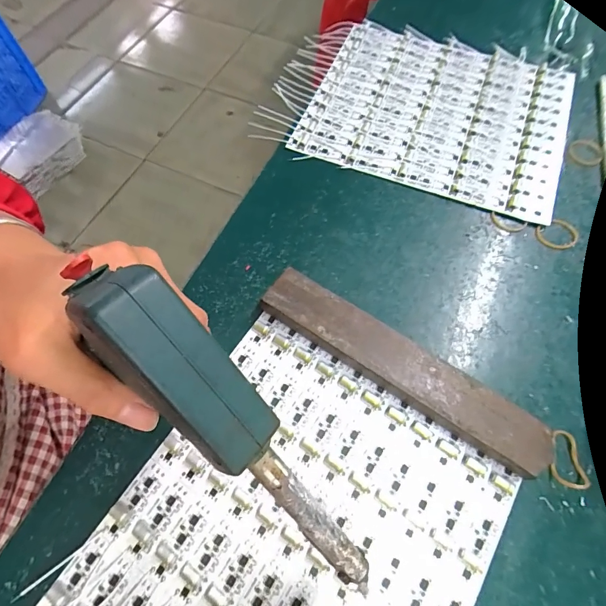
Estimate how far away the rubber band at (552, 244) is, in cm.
29.3
